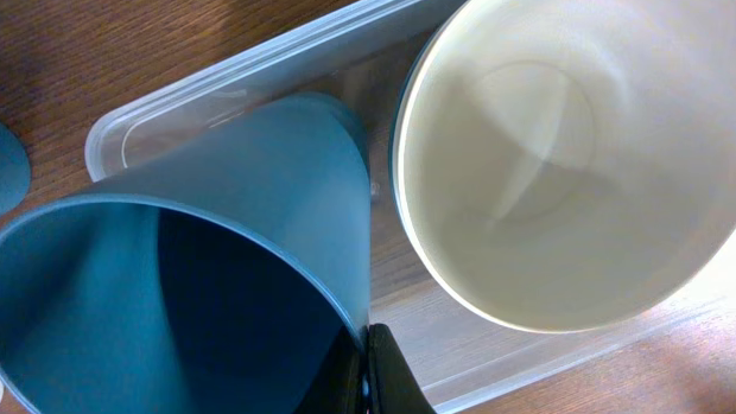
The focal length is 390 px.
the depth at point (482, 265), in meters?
0.225 m.
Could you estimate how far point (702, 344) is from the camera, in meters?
0.315 m.
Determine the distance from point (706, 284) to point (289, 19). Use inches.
14.3 in.
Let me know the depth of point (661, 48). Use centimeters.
17.3 cm.
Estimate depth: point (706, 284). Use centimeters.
29.9 cm.
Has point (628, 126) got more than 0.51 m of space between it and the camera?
No.
